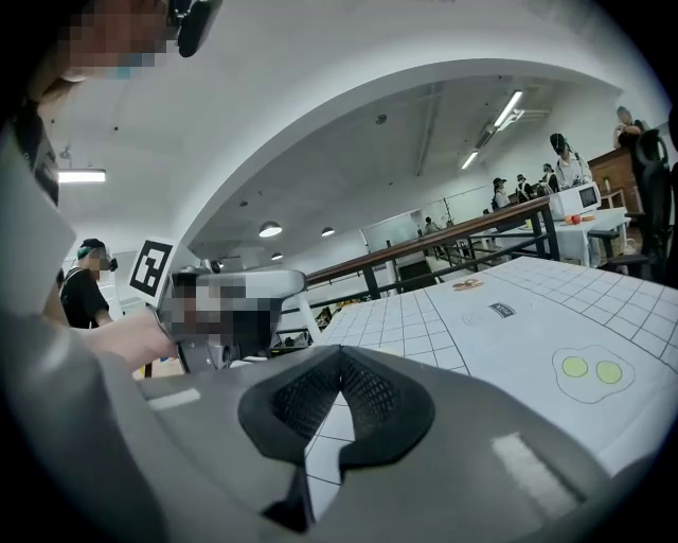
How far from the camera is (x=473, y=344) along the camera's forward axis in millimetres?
260

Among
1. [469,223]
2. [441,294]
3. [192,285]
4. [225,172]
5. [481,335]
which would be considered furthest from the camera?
[225,172]

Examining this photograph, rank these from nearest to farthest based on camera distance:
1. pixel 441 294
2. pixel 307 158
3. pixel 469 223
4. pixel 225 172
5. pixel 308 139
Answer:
pixel 441 294 < pixel 469 223 < pixel 225 172 < pixel 308 139 < pixel 307 158

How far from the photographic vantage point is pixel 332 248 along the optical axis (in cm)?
701.0

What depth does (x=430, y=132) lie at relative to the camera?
9.381 ft

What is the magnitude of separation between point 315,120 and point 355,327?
4.686ft

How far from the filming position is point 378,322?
0.54 meters

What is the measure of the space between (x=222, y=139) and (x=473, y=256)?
11.535 feet

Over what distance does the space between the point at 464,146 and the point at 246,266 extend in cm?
841.5

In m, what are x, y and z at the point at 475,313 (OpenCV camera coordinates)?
(0.370, 0.125, 0.356)

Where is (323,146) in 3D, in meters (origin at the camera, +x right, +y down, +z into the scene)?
(-0.358, -2.513, 2.847)

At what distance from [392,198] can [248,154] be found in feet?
18.51

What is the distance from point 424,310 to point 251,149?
169.4 cm

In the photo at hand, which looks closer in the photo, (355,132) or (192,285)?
(192,285)

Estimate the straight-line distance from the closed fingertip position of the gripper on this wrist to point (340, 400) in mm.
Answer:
249

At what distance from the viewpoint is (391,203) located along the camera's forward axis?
5.79 m

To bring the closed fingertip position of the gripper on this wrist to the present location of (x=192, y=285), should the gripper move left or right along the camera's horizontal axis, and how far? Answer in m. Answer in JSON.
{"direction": "left", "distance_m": 0.130}

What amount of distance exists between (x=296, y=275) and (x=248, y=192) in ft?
13.56

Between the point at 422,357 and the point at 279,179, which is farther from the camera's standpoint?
the point at 279,179

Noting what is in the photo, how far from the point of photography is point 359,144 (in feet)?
10.10

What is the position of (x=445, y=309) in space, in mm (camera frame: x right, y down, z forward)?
(336, 132, 453)

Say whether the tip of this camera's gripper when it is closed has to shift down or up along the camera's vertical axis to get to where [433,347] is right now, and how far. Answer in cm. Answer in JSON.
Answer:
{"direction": "down", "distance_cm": 12.7}

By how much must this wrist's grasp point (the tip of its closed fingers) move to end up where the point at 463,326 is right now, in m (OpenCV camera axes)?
(0.315, 0.093, 0.226)

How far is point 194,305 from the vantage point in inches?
4.54

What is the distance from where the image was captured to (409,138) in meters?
3.20

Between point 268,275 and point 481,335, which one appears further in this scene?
point 481,335

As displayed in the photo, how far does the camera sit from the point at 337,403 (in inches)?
9.77
